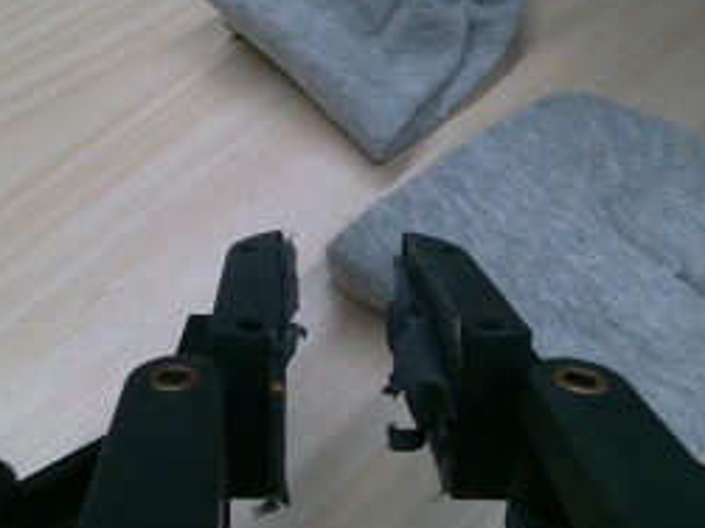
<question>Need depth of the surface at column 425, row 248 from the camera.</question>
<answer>0.093 m</answer>
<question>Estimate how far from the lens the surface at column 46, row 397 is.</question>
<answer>0.133 m</answer>
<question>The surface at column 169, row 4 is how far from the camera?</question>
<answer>0.207 m</answer>
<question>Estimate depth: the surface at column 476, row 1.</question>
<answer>0.197 m</answer>
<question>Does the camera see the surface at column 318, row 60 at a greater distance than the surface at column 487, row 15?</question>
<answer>No</answer>
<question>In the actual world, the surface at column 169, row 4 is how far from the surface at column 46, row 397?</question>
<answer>0.142 m</answer>
